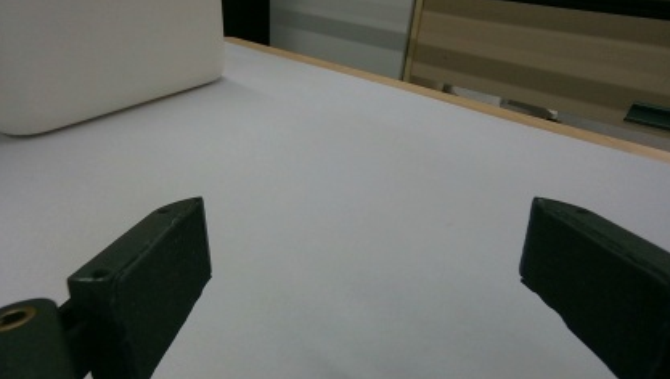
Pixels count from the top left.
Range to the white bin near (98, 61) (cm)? 30.7cm
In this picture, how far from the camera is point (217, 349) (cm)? 15.5cm
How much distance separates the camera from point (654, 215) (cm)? 25.9cm
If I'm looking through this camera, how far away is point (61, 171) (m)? 0.259m
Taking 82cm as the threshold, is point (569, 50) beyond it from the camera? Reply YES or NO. YES
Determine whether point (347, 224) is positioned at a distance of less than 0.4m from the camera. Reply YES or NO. YES
